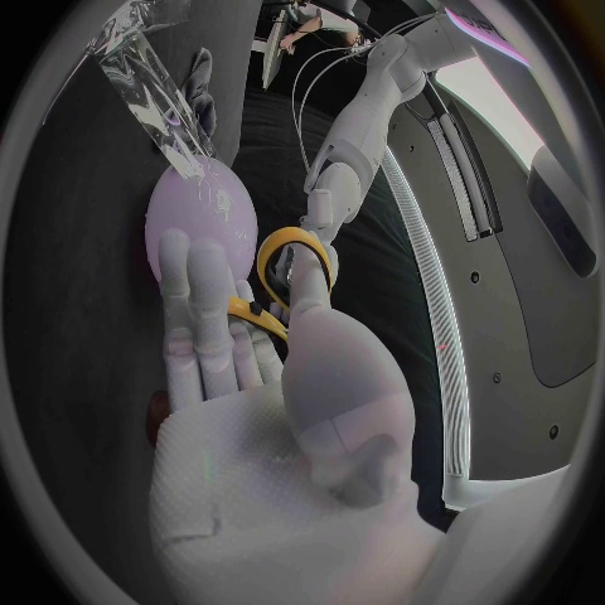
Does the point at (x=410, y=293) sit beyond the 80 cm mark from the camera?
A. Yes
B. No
A
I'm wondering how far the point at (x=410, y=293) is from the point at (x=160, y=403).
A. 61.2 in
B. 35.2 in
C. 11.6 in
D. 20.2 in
A
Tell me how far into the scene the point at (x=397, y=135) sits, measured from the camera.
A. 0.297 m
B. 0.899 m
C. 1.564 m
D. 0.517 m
C
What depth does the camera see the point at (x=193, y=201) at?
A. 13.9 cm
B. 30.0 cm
A
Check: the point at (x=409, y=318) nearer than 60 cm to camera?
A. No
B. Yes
A
